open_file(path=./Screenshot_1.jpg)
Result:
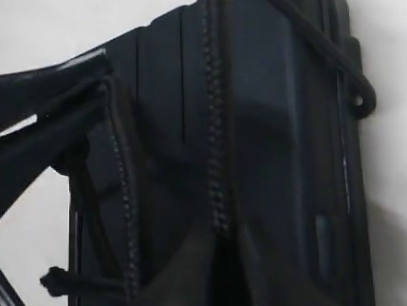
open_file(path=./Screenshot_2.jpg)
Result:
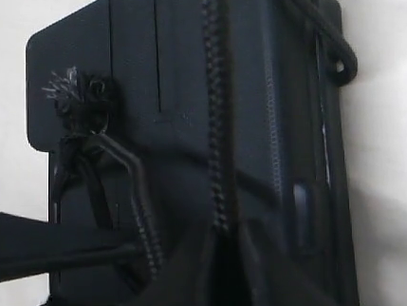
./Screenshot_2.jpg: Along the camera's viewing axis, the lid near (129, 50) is 9.4 inches out.
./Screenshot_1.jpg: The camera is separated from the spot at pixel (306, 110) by 7.4 inches.
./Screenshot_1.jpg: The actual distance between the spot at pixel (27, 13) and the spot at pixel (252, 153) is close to 16.8 inches.
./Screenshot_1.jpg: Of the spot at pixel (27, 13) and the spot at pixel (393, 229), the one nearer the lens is the spot at pixel (393, 229).
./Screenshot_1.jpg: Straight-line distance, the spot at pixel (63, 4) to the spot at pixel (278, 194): 14.7 inches.
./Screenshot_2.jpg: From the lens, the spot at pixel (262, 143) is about 7.3 inches away.
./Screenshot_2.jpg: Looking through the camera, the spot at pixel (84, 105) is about 9.2 inches away.
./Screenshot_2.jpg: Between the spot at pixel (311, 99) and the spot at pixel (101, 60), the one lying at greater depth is the spot at pixel (101, 60).
